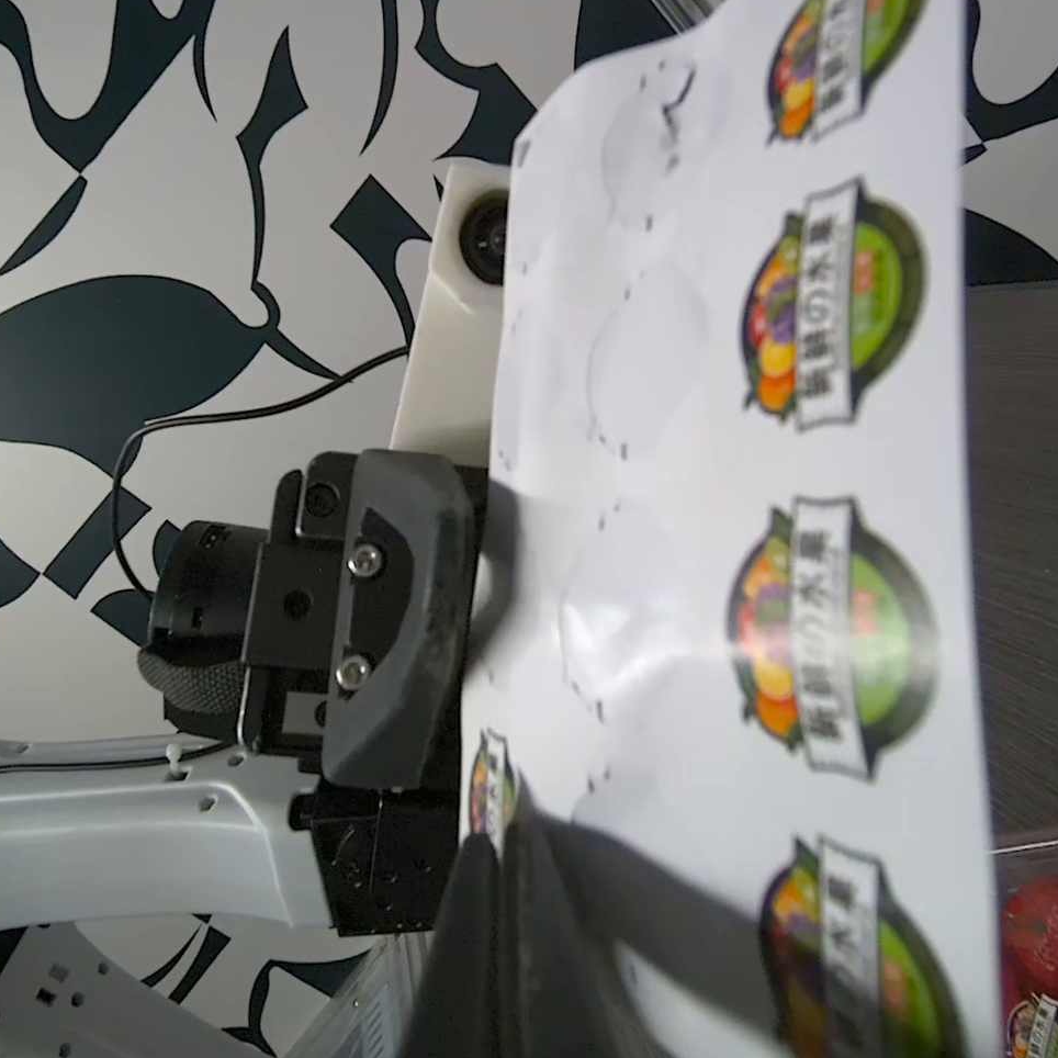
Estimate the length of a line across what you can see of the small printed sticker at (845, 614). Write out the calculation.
Actual size ≈ 2.1 cm
Opposite edges: (760, 727), (893, 552)
Size in pixels = √((893 - 760)² + (727 - 552)²) = 220 px
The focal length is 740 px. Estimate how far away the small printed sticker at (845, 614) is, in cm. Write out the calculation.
Depth = focal length · actual size / size in pixels = 740 · 2.1 / 220 = 7.1 cm
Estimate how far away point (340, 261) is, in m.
0.64
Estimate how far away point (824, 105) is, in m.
0.07
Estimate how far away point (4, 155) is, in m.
0.57
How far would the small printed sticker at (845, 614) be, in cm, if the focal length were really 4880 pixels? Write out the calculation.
Depth = focal length · actual size / size in pixels = 4880 · 2.1 / 220 = 46.6 cm
